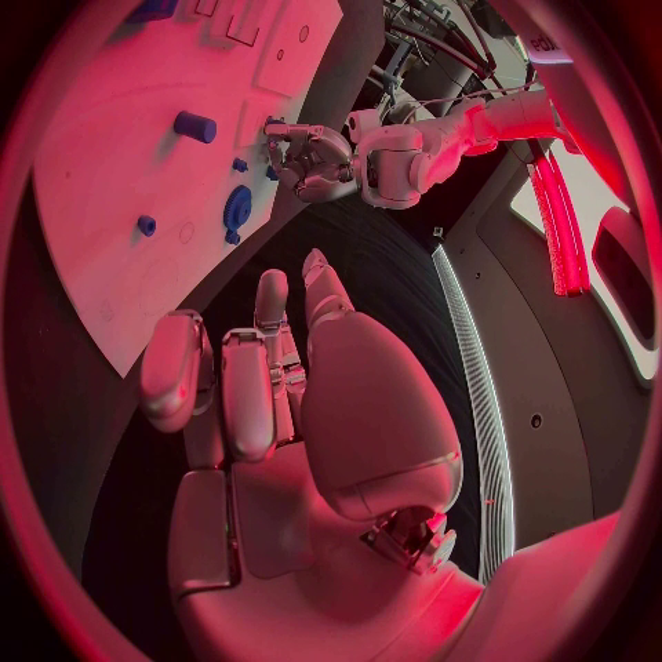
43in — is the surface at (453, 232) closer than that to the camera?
No
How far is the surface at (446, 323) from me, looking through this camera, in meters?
Depth: 1.745m.
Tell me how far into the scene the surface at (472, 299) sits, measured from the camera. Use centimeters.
The camera is 169.0cm from the surface at (472, 299).
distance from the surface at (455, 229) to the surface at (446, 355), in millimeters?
2079mm
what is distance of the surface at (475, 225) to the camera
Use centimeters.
201.1cm.
